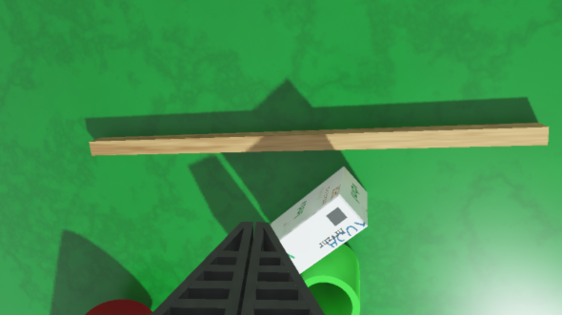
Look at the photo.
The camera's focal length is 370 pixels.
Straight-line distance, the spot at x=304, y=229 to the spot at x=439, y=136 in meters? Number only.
0.095

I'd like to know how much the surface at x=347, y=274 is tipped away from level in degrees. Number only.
89

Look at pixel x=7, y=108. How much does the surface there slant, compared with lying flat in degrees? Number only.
0

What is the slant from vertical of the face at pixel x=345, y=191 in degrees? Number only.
0

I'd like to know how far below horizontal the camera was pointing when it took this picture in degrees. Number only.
69

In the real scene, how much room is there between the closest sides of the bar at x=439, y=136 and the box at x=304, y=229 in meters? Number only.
0.015

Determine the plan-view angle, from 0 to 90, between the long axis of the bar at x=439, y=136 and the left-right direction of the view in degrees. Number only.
5

